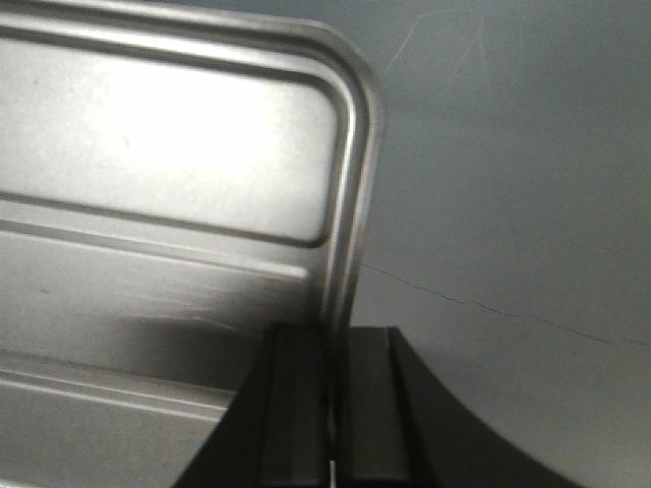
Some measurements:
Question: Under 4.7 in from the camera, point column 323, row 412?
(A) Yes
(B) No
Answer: A

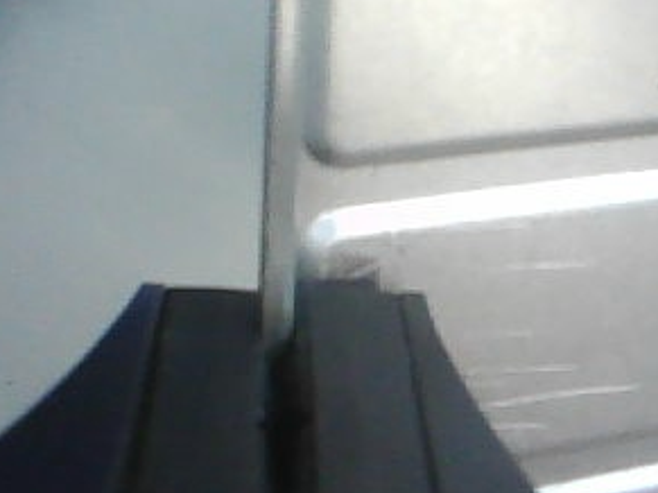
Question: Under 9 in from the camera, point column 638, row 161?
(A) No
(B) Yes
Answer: B

